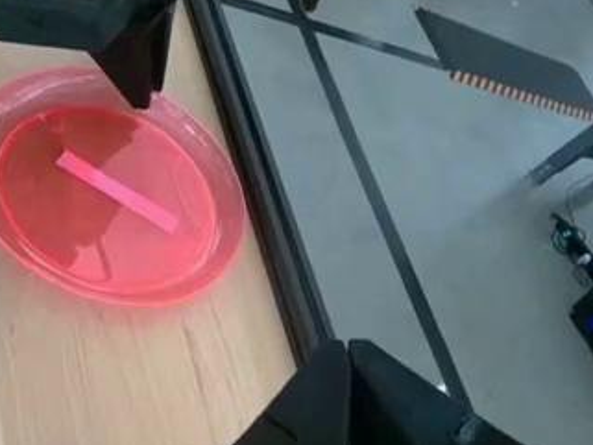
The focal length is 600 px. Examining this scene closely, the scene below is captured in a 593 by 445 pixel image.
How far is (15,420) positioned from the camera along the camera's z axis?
25.0cm

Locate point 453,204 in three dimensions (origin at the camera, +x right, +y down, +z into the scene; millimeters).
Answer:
(598, -66, 2306)

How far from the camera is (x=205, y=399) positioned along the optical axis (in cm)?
30.4

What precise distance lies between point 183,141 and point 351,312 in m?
1.361

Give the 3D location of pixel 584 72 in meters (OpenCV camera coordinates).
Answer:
(1.885, -0.973, 4.010)

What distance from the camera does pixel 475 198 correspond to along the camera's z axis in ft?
7.928

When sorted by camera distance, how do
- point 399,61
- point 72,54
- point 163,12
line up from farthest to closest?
point 399,61, point 72,54, point 163,12

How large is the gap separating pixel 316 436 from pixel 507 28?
398.2cm

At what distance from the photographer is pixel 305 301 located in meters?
0.355

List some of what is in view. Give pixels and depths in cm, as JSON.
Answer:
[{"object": "table", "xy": [89, 386], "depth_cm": 27.5}]

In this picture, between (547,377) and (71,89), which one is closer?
(71,89)

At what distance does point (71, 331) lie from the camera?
0.285 metres

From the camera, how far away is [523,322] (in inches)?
83.92

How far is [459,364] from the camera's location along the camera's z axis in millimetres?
1822

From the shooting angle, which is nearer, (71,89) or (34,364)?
(34,364)

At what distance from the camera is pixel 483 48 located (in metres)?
3.310

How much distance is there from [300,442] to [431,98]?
8.977ft

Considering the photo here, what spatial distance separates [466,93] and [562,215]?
2.377 ft
